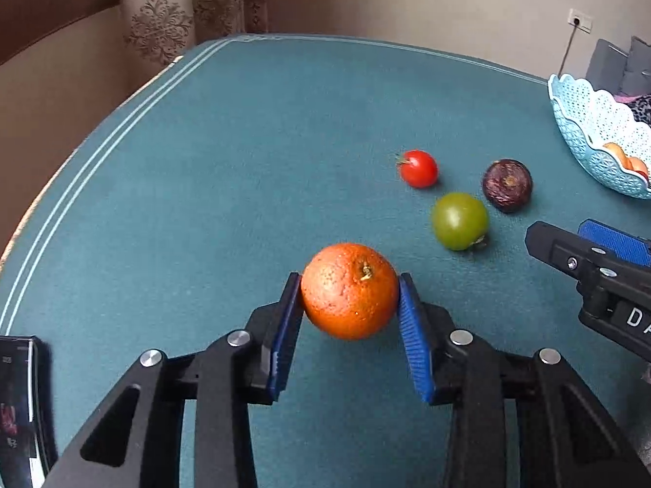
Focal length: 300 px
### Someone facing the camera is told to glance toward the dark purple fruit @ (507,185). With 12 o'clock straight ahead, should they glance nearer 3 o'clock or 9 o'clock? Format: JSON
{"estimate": "9 o'clock"}

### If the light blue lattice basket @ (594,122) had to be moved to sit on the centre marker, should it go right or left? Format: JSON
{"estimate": "left"}

